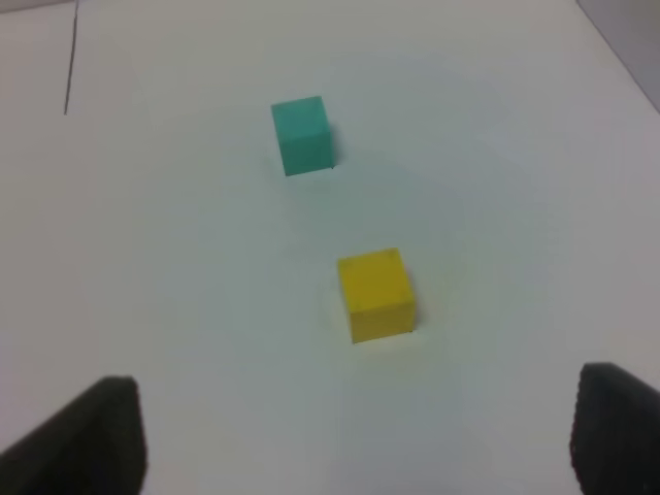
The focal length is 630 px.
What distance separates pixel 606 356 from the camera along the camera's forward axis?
38.3 cm

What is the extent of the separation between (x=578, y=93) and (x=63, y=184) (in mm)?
429

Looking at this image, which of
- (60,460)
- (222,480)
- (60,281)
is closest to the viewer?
(60,460)

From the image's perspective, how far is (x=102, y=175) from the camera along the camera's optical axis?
502 mm

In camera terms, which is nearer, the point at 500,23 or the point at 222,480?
the point at 222,480

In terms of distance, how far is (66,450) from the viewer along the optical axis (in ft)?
0.298

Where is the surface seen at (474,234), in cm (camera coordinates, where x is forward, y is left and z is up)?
(44.7, -10.1, 1.0)

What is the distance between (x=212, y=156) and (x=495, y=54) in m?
0.275

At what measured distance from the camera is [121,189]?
19.37 inches

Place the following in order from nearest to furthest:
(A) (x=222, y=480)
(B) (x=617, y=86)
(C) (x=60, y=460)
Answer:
(C) (x=60, y=460) → (A) (x=222, y=480) → (B) (x=617, y=86)

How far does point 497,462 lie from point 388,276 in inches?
4.70

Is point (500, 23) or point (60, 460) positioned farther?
point (500, 23)

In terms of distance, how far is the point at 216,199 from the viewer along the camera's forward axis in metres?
0.480

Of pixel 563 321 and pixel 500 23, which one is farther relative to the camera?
pixel 500 23

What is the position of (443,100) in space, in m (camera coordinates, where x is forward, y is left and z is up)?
(0.541, -0.096, 0.127)

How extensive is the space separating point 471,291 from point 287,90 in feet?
0.846

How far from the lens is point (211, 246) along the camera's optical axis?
0.451m

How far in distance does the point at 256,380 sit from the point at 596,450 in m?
0.296

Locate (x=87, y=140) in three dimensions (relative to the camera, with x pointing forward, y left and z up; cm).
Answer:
(52.9, 20.5, 9.0)

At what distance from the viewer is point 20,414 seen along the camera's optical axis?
37.7cm

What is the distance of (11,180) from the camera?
502 millimetres

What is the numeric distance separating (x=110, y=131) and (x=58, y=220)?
0.329 feet

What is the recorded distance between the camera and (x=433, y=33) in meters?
0.604
